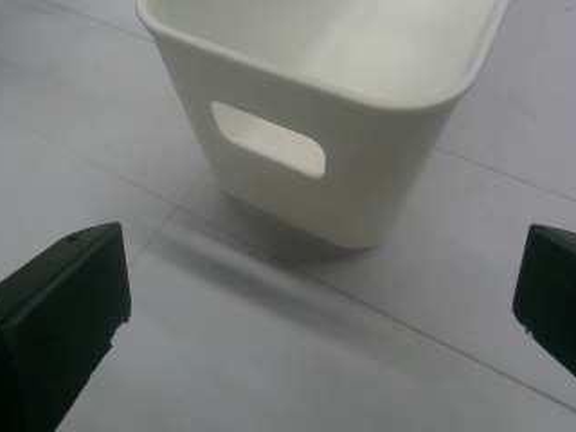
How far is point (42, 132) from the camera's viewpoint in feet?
0.709

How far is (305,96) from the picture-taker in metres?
0.096

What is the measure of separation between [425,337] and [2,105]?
261mm

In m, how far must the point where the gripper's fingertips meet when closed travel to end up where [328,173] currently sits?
0.022

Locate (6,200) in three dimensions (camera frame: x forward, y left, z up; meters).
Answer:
(0.194, 0.142, 0.008)

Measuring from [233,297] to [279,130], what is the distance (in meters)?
0.092

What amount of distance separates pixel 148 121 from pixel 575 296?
20.6 centimetres

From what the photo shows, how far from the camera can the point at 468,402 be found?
147mm

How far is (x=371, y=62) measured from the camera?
23.4 cm

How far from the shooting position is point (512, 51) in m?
0.238

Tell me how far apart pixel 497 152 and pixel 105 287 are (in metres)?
0.196

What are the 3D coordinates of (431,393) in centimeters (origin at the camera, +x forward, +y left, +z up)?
(14.9, -5.4, -6.7)

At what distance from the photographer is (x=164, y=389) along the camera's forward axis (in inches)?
5.95

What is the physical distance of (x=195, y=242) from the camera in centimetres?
18.1

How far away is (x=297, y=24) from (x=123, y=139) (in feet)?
0.389

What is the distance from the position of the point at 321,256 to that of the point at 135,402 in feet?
0.311

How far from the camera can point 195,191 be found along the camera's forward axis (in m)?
0.194

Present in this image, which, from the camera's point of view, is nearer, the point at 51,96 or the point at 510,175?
the point at 510,175

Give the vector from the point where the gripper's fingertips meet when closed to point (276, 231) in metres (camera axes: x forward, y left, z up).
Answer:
(0.070, 0.013, -0.001)

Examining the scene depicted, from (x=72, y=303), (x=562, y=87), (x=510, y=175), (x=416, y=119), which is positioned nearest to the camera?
(x=72, y=303)

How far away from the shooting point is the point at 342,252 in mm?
177

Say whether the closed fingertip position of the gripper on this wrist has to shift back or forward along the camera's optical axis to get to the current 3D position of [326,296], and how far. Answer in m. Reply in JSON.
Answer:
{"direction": "forward", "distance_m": 0.055}

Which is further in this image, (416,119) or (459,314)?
(459,314)

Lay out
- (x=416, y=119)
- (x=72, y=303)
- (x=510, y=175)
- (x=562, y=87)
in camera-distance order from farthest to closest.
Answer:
1. (x=562, y=87)
2. (x=510, y=175)
3. (x=416, y=119)
4. (x=72, y=303)

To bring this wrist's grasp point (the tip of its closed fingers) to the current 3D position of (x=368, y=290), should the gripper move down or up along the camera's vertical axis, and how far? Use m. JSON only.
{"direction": "down", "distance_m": 0.026}

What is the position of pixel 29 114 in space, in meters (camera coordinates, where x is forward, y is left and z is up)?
(0.223, 0.149, 0.059)
